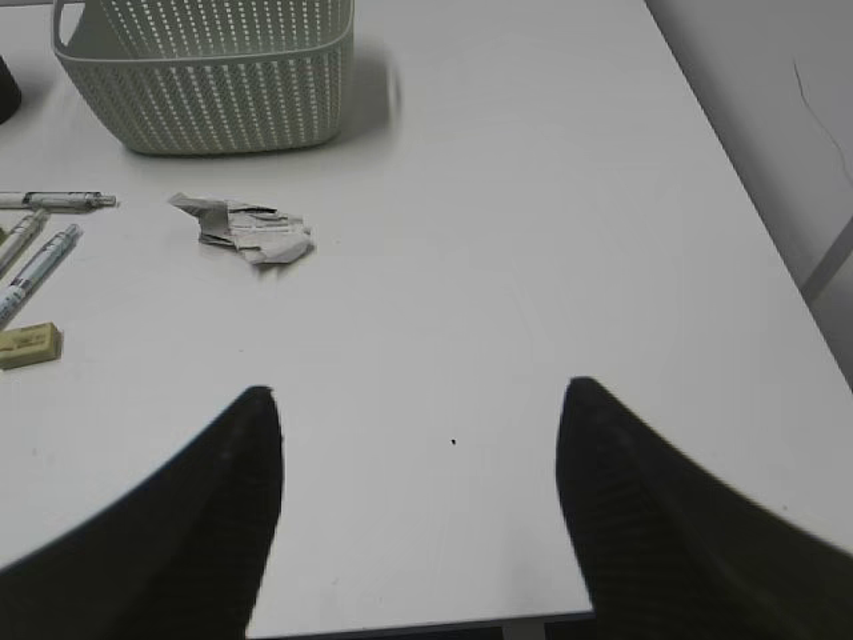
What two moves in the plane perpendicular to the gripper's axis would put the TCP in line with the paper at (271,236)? Left 9.6 centimeters; down 7.3 centimeters
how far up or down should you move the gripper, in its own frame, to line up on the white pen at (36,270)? Down 9.0 centimeters
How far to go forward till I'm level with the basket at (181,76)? 36.3 centimeters
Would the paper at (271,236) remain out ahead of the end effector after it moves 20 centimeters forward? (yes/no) Yes
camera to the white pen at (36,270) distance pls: 42.8 centimeters
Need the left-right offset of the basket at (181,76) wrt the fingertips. Left 15.3 centimeters
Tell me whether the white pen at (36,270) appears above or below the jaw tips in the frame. Above
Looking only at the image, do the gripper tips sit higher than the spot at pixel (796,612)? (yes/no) Yes
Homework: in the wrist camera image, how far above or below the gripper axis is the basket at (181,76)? Up 2.4 centimeters
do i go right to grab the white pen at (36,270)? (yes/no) No
